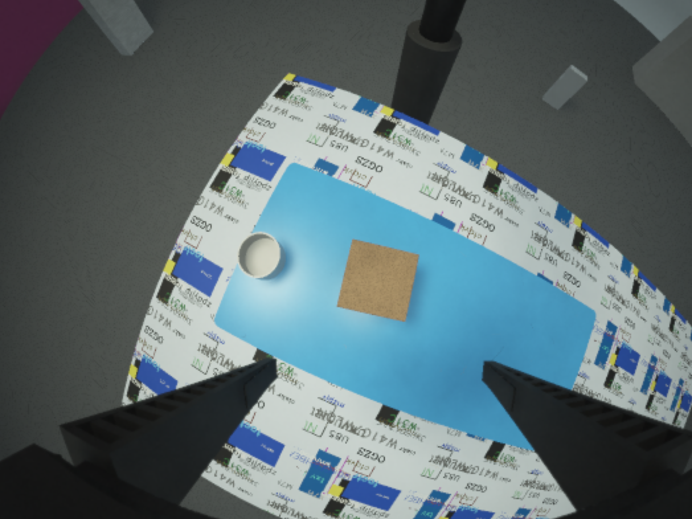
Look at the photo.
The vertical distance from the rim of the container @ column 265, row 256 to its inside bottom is 2.0 cm.
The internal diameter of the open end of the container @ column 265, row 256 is 4.4 cm.
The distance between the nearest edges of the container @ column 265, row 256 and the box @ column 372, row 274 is 6.9 cm.
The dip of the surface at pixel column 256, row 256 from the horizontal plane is 0°.
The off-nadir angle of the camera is 10°.
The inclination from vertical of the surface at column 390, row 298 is 90°.
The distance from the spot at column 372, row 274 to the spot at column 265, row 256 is 12.6 cm.
